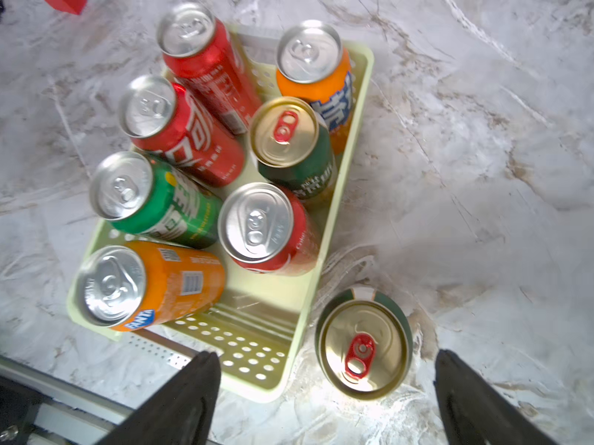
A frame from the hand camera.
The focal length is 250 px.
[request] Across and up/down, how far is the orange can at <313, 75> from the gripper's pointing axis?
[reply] 0.012 meters left, then 0.096 meters up
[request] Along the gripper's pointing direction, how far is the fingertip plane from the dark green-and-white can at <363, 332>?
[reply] around 0.051 meters
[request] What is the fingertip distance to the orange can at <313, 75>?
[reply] around 0.187 meters
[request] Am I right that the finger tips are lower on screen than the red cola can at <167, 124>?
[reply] yes
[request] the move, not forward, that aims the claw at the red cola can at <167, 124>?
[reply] 0.132 meters left, then 0.063 meters up
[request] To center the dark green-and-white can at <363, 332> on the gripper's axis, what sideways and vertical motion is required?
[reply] 0.022 meters right, then 0.043 meters down
